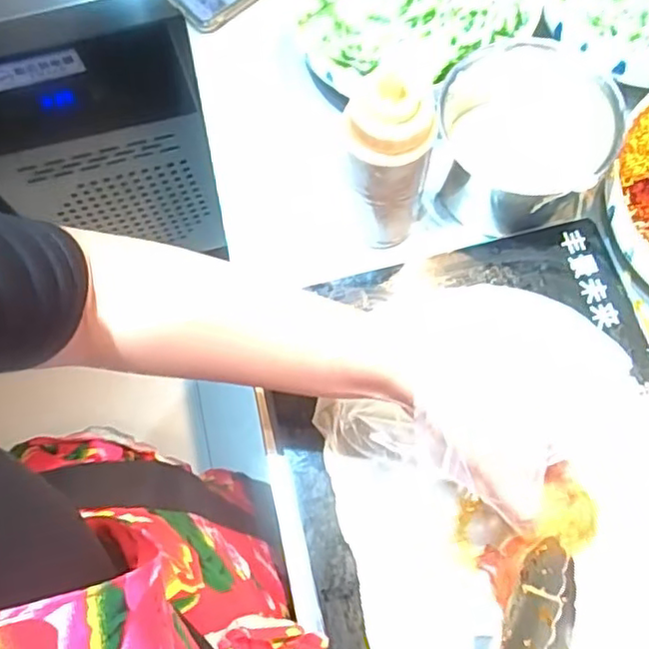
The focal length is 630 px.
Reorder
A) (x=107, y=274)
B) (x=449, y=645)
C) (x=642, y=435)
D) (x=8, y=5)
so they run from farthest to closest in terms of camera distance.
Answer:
(x=8, y=5) → (x=642, y=435) → (x=449, y=645) → (x=107, y=274)

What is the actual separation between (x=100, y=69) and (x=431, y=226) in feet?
1.55

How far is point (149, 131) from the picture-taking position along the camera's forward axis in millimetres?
897

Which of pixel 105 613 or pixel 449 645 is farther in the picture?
pixel 449 645

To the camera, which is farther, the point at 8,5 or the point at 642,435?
the point at 8,5

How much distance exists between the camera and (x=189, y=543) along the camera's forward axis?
1.330 ft

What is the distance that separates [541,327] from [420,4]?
309 millimetres

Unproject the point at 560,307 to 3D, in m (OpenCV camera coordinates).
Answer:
(0.191, -0.014, 0.513)

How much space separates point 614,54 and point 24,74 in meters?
0.64

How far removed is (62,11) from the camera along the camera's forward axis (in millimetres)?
679

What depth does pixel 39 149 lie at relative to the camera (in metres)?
0.87

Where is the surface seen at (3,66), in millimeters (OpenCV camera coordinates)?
(-369, -297, 727)

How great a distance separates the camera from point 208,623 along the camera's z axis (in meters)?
0.36

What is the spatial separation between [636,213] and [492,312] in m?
0.14

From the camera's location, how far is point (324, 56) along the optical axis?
56.9cm

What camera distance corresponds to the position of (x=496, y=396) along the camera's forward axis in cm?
52.9

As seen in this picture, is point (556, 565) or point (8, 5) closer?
point (556, 565)

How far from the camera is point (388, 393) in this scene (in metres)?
0.36

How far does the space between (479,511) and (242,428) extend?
0.86 m

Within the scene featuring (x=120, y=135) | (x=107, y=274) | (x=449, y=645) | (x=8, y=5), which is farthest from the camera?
(x=120, y=135)

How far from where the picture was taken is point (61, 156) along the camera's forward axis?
35.00 inches

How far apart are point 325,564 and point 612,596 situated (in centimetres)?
21.4

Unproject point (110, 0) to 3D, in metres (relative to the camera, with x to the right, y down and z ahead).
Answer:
(-0.230, -0.348, 0.679)
